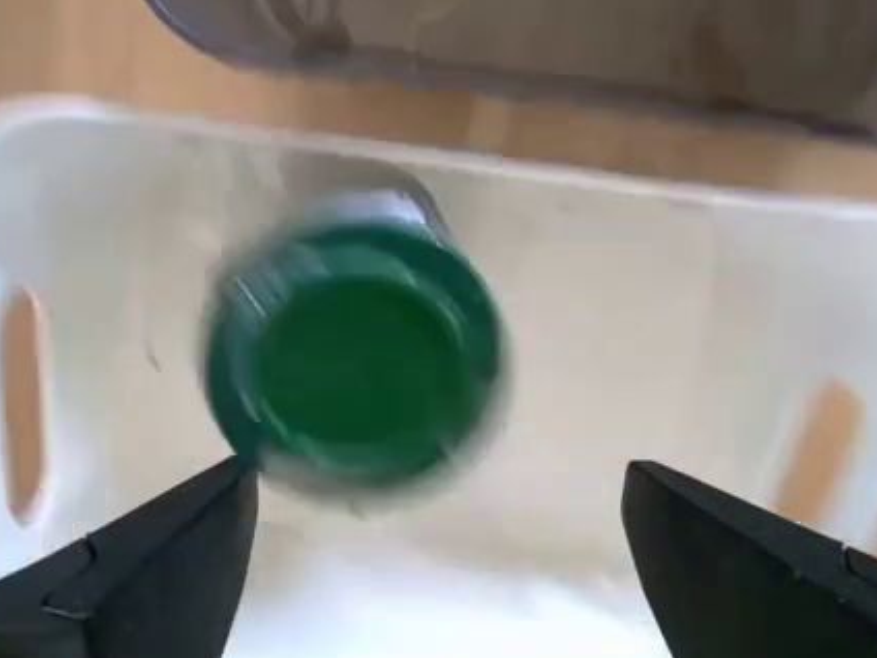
Estimate the distance between the camera and the white bin at <445, 619>. Report lengths in millimetres. 251
On the wrist camera, does the arm need to shift up or down to be pointed dead at the white bin at <445, 619>? down
For the next grasp on the white bin at <445, 619>, shift left or shift right? right
